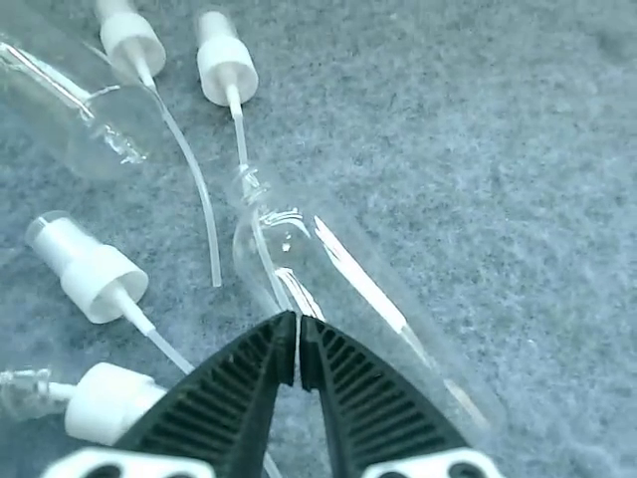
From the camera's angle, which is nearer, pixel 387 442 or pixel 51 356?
pixel 387 442

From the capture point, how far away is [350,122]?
188mm

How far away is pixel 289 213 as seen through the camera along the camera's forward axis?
173mm

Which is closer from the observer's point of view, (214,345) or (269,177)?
(214,345)

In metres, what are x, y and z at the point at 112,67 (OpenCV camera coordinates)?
(-0.091, -0.072, 0.188)

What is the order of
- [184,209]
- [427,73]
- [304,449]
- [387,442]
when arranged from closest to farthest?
[387,442]
[304,449]
[184,209]
[427,73]

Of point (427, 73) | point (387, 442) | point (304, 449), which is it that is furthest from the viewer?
point (427, 73)

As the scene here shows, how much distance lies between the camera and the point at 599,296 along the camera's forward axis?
160mm

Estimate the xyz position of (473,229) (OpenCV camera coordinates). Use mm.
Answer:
(54, -4, 170)

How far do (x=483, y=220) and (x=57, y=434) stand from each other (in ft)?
0.543

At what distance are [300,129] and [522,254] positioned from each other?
100 millimetres

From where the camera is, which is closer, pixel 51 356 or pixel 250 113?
pixel 51 356

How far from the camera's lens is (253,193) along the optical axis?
17.6 cm

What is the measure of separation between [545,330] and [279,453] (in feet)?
0.325

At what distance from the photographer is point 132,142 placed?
0.609ft

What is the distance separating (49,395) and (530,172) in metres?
0.191

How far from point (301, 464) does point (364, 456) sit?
0.242 feet

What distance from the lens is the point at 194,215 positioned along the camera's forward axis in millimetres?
174

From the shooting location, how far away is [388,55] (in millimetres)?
201

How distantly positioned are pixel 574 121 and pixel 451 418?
0.130 m

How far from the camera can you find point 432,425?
0.280 feet

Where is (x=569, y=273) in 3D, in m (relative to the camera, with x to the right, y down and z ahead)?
(0.087, 0.012, 0.164)

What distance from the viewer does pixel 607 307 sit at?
0.159 meters
